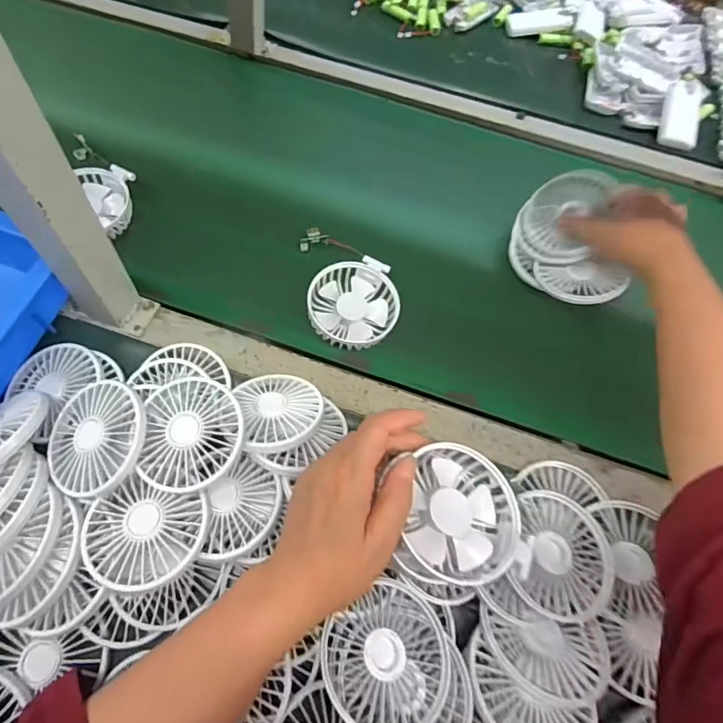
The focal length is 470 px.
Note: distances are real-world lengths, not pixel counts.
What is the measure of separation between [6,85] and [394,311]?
0.352 m

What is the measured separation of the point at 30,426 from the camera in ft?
1.099

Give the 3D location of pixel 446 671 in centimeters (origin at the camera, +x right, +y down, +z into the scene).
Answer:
(5.4, 20.8, 35.9)

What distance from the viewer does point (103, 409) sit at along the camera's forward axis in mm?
359

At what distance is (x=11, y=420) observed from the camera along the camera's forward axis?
35.2cm

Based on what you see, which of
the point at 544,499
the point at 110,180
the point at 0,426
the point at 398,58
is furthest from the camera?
the point at 398,58

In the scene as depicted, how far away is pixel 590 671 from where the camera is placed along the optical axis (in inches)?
15.17

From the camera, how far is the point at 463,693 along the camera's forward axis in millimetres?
362

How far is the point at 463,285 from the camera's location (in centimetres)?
75.3

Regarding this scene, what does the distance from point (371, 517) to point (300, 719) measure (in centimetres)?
16.3

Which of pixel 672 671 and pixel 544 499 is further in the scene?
pixel 544 499

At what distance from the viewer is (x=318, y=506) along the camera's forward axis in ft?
1.037

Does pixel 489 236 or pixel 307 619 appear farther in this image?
pixel 489 236

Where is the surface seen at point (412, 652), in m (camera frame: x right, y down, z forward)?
(0.033, 0.205, 0.371)

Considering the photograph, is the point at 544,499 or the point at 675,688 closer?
the point at 675,688

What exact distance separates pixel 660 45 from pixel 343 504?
841 mm

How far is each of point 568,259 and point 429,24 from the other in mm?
448

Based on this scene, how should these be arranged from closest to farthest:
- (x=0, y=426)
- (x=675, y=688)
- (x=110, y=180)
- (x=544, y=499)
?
(x=675, y=688) → (x=0, y=426) → (x=544, y=499) → (x=110, y=180)

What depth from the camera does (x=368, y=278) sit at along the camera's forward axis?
0.491 m

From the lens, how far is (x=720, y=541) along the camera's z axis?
323 millimetres

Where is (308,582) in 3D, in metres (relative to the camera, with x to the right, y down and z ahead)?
(-0.034, 0.131, 0.300)

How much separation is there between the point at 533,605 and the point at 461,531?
88 mm

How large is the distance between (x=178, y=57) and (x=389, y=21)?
1.059 feet
